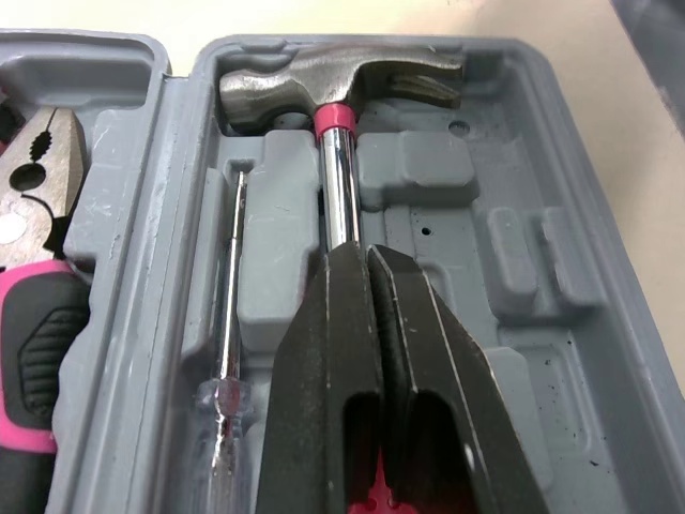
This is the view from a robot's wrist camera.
Question: From this vantage point, how far off is the spot at pixel column 21, row 203?
[A] 0.07 metres [B] 0.11 metres
Answer: B

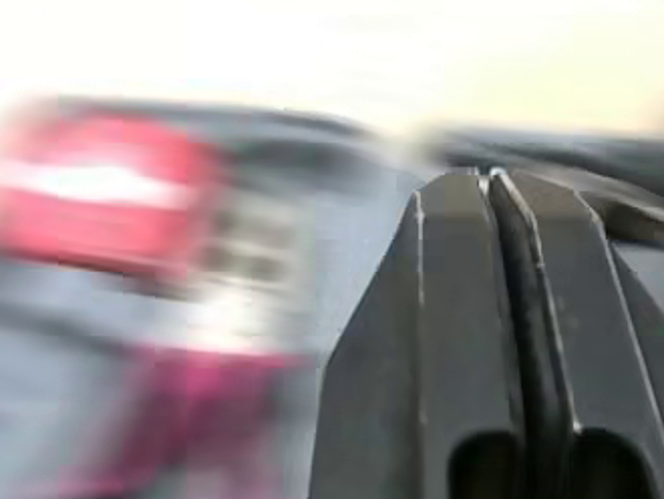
Question: From this vantage point, how far off is the spot at pixel column 411, row 216?
[A] 0.08 metres [B] 0.05 metres
Answer: A

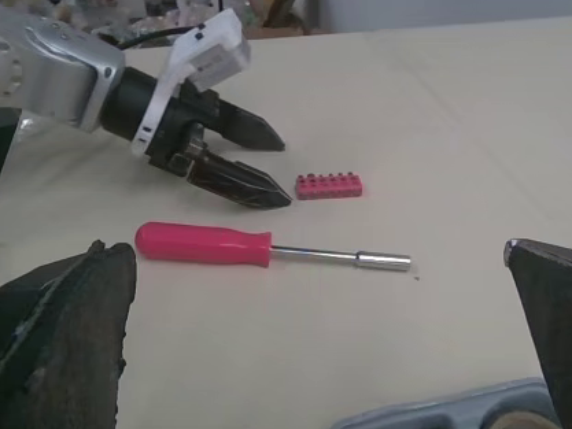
Question: From this vantage point, how far off is the spot at pixel column 405, row 414?
[A] 0.13 metres [B] 0.24 metres [C] 0.07 metres
Answer: B

